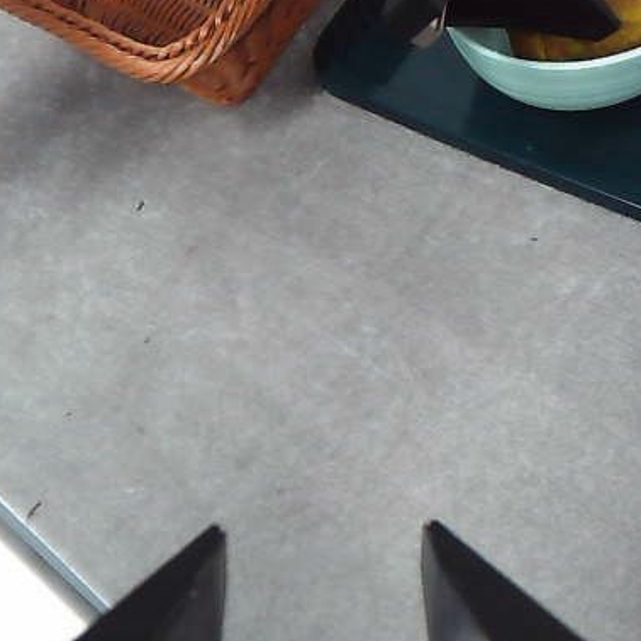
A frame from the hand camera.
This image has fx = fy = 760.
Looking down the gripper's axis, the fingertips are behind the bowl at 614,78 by 0.198 m.
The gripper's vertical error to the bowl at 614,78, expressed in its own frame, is 0.068 m up.
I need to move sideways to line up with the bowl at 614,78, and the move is 0.108 m right.
